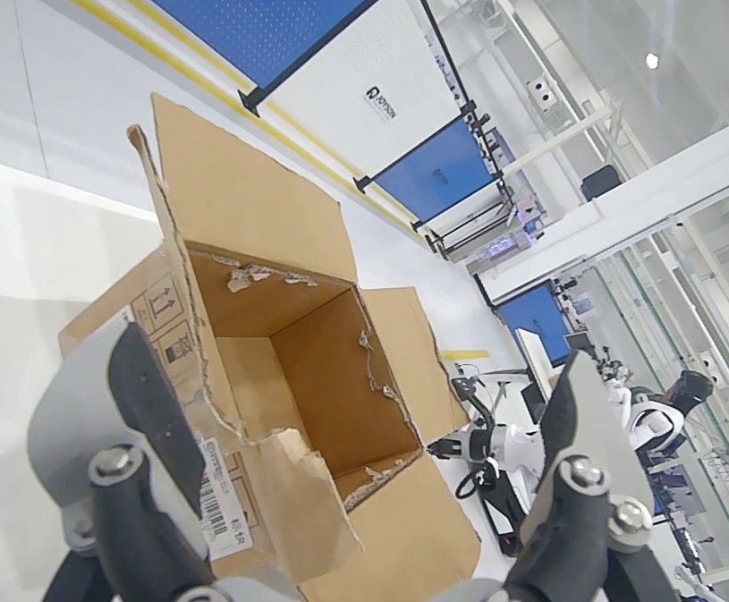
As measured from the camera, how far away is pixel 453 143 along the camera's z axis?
12.454ft

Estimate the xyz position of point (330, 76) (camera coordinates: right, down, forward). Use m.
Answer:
(-0.208, -1.369, 2.693)

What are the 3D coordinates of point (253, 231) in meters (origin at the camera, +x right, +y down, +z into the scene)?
(-0.104, -0.066, 0.408)

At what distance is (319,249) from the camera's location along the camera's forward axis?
516 mm

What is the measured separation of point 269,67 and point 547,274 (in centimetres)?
535.3

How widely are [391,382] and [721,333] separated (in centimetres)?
829.7

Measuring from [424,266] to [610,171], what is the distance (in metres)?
3.73

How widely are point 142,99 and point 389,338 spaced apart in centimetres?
177.3

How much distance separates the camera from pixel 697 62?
244.47 inches

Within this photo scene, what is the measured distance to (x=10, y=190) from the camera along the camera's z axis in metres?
0.39

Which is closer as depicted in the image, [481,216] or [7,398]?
[7,398]

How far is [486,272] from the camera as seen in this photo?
6941 mm

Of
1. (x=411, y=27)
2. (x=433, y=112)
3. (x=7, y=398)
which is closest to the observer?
(x=7, y=398)

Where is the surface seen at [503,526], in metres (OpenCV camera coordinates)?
(0.879, 1.424, 2.581)

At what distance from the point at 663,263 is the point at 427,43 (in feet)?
20.80

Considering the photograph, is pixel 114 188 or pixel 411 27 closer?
pixel 114 188

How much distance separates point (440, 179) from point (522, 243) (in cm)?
281.1

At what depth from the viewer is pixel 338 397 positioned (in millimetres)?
567

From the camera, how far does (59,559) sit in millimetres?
282

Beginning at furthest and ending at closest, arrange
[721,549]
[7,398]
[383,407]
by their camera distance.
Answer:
[721,549], [383,407], [7,398]

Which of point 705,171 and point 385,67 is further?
point 705,171

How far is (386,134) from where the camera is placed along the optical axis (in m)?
3.40

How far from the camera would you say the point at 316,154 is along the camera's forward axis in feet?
10.63
